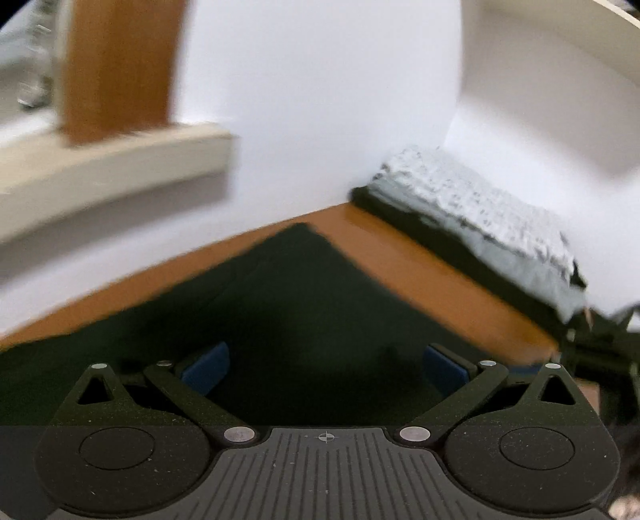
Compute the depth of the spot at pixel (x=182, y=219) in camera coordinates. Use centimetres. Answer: Around 22.3 cm.
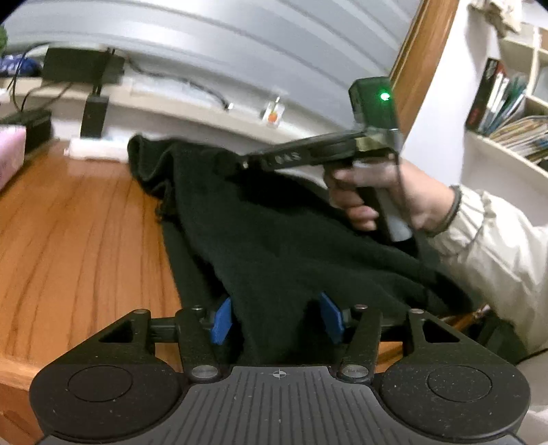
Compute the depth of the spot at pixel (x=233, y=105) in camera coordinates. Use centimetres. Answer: Around 51.0 cm.
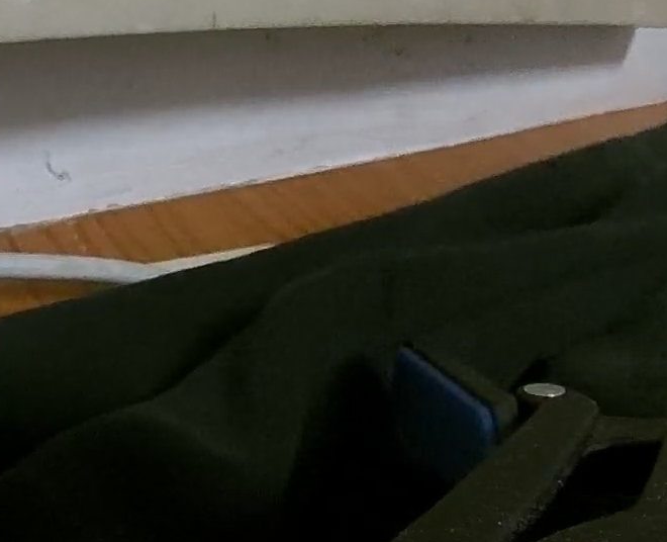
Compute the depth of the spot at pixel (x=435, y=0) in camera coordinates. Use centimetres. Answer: Around 24.1 cm.
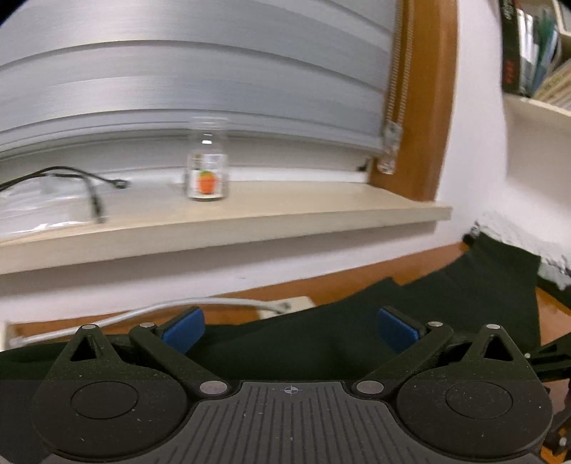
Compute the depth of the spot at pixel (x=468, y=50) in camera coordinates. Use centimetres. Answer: Around 36.2 cm.
